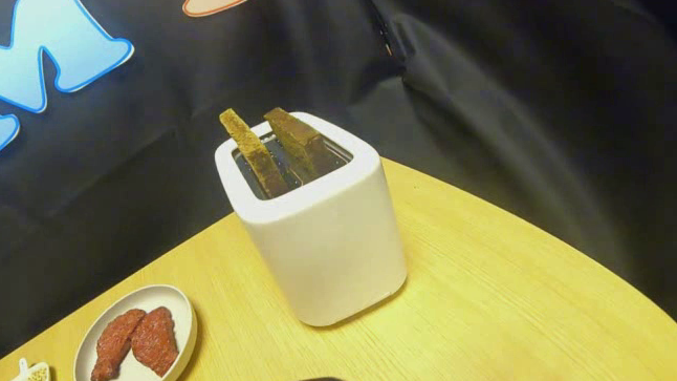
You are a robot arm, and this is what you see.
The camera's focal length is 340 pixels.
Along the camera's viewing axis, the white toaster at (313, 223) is 0.228 m out.
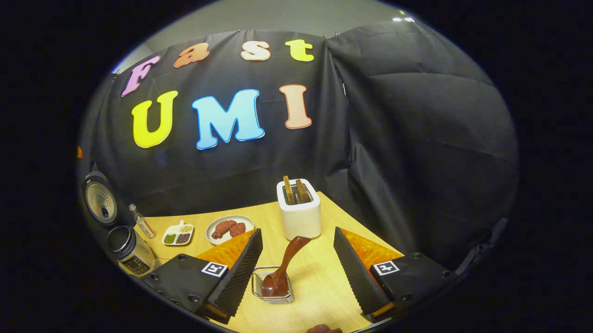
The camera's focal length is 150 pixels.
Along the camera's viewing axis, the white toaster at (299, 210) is 0.390 m out.
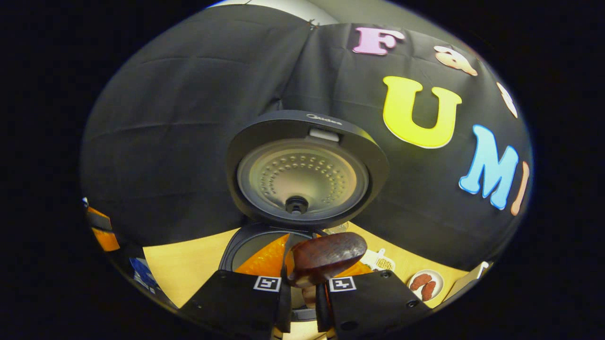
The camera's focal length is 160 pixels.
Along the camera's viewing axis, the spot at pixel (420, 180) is 0.441 m out.
